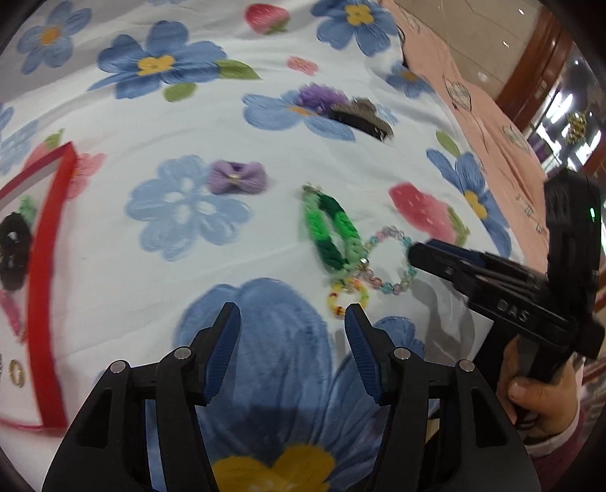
From the lens, the spot at pixel 337,265 is about 0.163 m away.
Measured point to point, the spot at pixel 209,267 and the spot at pixel 272,446 are 0.123 m apart.
The camera is separated from the spot at pixel 414,246 by 0.157 m.
The camera's distance to the spot at pixel 128,186 comes out to 0.171 m.
The z-distance from the camera to the spot at pixel 278,95 is 0.312 m.
